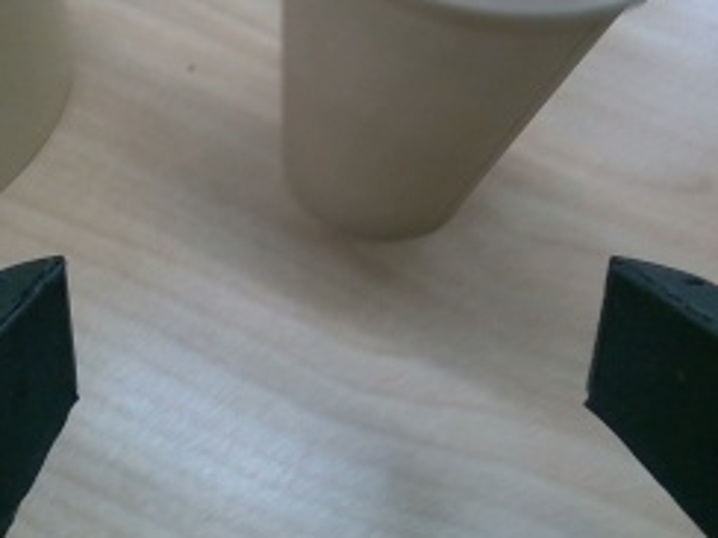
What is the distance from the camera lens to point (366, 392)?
0.149 metres

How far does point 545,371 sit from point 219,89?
118 mm

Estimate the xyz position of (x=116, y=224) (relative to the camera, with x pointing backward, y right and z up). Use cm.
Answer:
(-15.6, -6.2, 1.1)

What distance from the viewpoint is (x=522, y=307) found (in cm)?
16.9

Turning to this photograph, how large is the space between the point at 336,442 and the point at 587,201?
10.2 centimetres

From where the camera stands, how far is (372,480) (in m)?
0.140

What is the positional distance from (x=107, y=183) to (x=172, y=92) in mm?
37

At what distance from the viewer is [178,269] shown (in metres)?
0.154

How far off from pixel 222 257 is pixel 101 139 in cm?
5.0

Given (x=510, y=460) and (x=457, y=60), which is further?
(x=510, y=460)

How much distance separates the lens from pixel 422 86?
0.375 ft

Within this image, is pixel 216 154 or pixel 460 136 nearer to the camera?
pixel 460 136

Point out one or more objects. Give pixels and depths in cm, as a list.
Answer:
- paper cup [436, 83]: 11.3 cm

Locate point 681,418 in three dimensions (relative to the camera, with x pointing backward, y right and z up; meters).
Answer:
(-0.082, 0.038, -0.018)

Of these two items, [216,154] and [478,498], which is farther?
[216,154]

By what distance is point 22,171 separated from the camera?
0.158m

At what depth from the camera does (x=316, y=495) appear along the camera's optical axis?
0.136 metres

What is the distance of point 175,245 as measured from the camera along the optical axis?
15.7 centimetres
